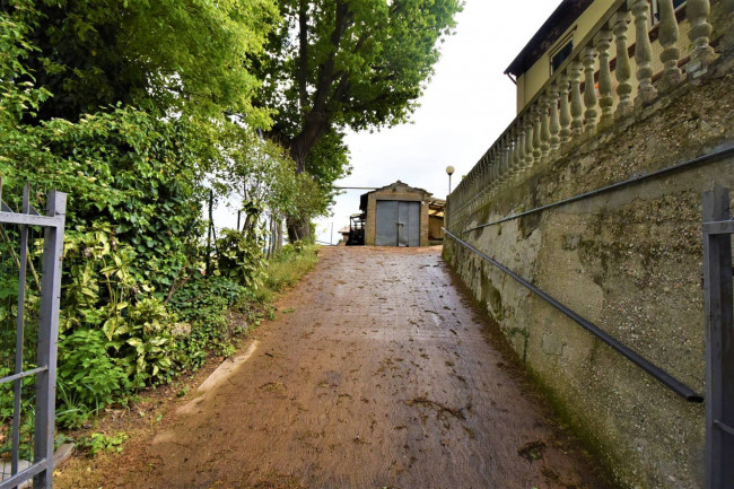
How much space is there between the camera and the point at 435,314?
5.02 metres

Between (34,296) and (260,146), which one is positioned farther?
(260,146)

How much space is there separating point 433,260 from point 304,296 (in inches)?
169

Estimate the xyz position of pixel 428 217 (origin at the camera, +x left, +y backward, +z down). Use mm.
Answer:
(-3232, -17438, -1423)

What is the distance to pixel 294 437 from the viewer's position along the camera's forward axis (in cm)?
252

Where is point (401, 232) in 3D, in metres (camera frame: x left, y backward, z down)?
(-1.71, -16.50, -0.62)

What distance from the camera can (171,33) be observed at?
15.0ft

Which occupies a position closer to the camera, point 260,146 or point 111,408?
point 111,408

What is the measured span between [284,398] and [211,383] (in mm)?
809

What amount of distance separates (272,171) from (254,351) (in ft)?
14.3

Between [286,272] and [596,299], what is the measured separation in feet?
17.2

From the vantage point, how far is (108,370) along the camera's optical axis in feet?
8.84

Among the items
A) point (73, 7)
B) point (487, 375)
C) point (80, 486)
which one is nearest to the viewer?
point (80, 486)

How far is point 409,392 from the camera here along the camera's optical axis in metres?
3.08

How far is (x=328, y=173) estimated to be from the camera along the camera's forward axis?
628 inches

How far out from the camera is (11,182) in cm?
256

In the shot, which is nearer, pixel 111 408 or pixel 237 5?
pixel 111 408

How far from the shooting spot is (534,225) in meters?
3.59

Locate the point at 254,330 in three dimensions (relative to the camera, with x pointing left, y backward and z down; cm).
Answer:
(150, -443, 114)

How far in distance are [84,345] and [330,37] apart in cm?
1181

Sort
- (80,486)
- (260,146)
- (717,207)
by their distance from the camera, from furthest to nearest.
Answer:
(260,146) → (80,486) → (717,207)

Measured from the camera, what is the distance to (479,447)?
2.42m

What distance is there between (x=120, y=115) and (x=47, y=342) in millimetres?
2786
